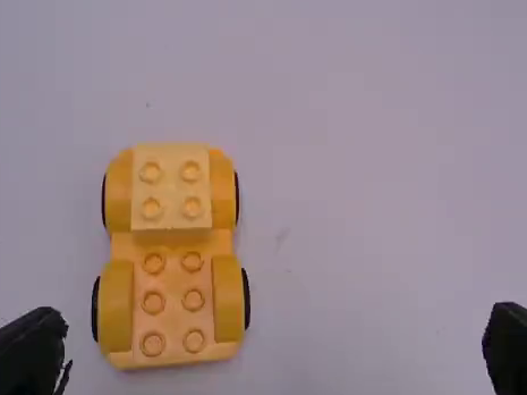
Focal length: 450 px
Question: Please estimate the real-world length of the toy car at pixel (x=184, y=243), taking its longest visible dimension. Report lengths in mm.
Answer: I'd guess 90 mm.

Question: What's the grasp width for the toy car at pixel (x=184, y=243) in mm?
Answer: Probably around 52 mm.

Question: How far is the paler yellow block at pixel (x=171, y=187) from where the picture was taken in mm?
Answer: 183 mm.

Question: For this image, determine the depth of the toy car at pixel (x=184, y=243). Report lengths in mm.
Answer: Looks like 189 mm.

